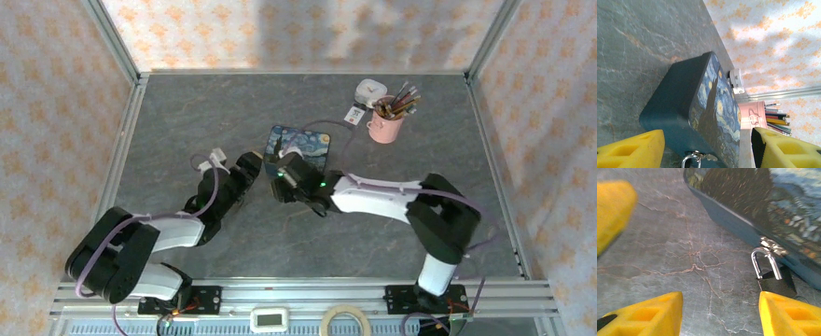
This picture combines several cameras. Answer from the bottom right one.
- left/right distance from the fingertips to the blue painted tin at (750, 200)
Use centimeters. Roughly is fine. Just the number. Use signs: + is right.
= 2
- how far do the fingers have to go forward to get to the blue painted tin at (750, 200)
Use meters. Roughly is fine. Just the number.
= 0.03
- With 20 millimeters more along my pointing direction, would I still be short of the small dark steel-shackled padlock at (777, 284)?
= Yes.
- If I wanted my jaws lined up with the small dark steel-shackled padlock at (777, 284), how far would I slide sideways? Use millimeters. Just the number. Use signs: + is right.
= 50
